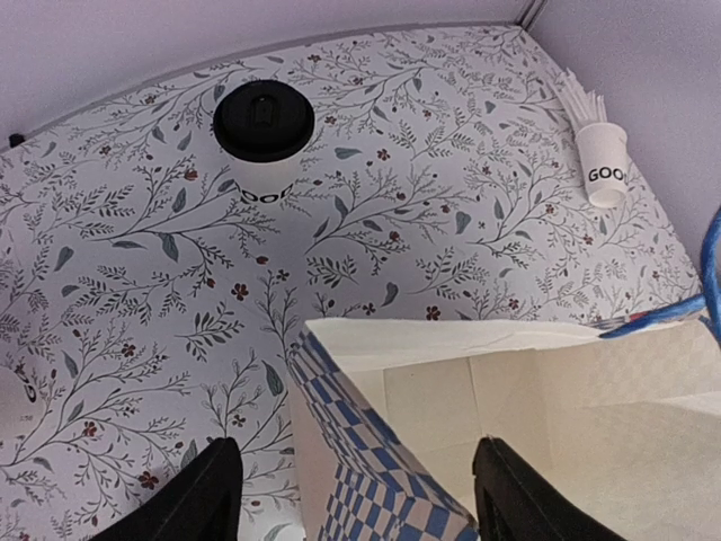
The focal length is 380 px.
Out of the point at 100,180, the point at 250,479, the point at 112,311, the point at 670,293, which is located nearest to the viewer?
the point at 250,479

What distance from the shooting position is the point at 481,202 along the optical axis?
0.461 metres

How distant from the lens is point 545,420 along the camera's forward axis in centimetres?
33.9

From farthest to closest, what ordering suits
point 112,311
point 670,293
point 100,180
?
point 670,293, point 100,180, point 112,311

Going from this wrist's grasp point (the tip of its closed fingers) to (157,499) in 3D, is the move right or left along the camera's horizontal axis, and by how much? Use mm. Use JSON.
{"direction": "left", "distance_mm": 41}

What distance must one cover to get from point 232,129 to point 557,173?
0.462 meters

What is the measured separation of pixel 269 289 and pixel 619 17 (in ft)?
2.563

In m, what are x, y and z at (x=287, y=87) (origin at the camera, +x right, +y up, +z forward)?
(-0.061, 0.157, 0.311)

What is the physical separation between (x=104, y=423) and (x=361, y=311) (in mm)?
281

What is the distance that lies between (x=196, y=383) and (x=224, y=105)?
0.825ft

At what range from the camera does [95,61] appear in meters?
0.373

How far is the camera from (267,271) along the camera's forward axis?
37.7 centimetres

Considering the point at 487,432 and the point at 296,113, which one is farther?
the point at 487,432

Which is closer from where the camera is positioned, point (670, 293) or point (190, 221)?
point (190, 221)

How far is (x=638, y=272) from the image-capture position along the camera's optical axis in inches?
19.07

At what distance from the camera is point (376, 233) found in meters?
0.416

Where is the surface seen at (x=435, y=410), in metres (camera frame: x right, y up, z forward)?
(0.072, -0.134, 0.333)

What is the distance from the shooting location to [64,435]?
275 millimetres

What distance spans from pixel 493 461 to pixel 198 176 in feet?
1.342

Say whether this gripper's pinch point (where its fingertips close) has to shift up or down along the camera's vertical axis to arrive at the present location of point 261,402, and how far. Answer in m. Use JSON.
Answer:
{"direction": "down", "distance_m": 0.075}

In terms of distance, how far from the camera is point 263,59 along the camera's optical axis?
1.581 feet

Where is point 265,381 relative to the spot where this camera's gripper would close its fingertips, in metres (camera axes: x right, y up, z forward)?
(-0.086, -0.056, 0.246)

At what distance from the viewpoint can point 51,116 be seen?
15.54 inches

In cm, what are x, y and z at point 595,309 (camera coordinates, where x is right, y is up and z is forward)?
(31.7, -5.9, 44.2)

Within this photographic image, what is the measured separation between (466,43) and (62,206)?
0.675 meters

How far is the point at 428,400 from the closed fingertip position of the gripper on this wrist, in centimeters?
26.2
